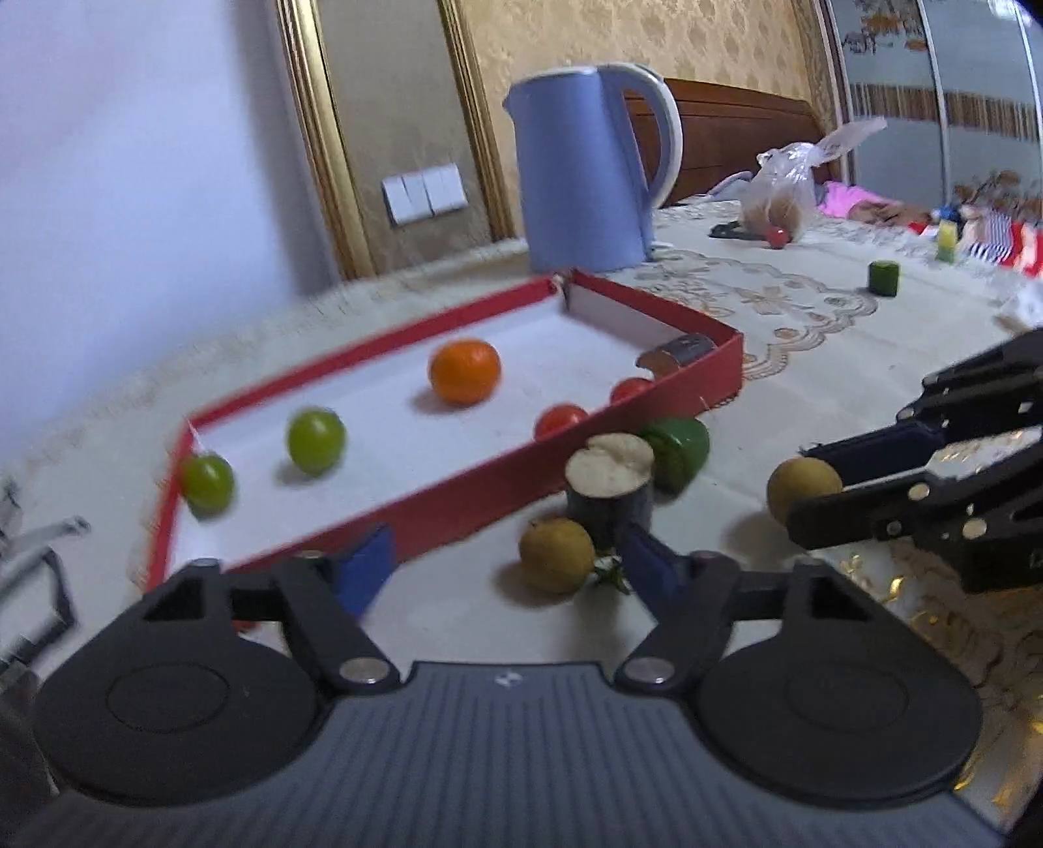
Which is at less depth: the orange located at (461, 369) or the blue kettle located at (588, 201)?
the orange
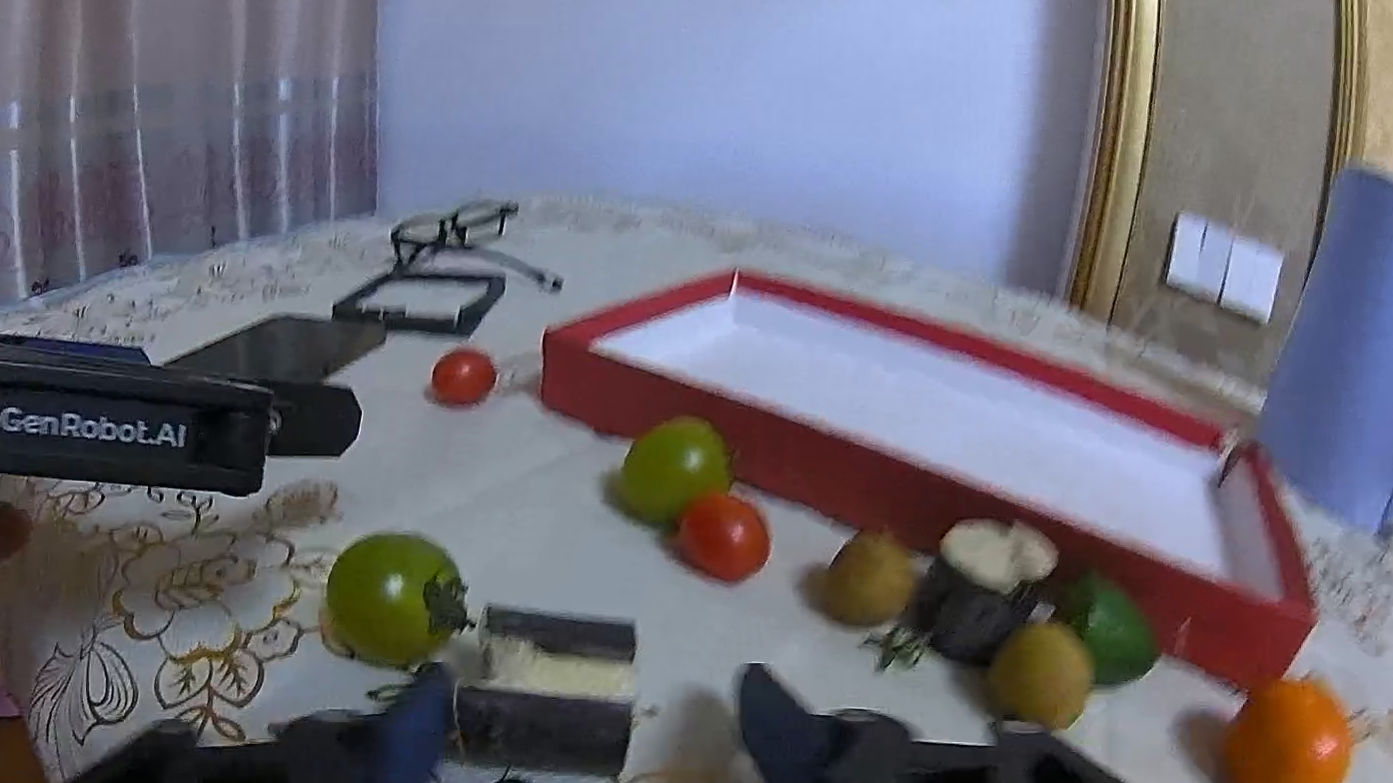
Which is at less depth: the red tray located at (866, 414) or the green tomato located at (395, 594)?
the green tomato
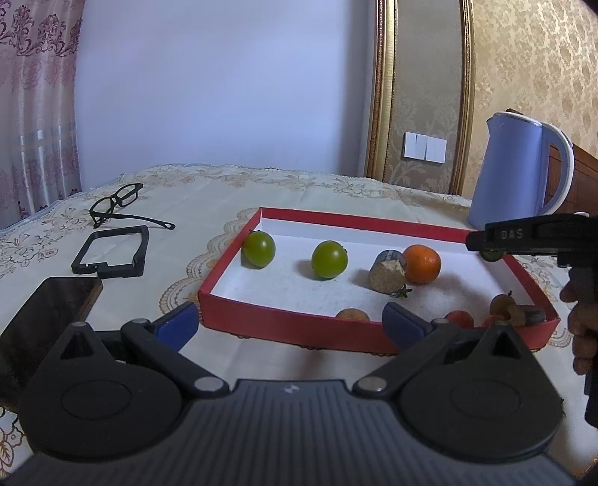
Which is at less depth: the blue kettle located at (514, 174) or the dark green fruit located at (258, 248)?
the dark green fruit
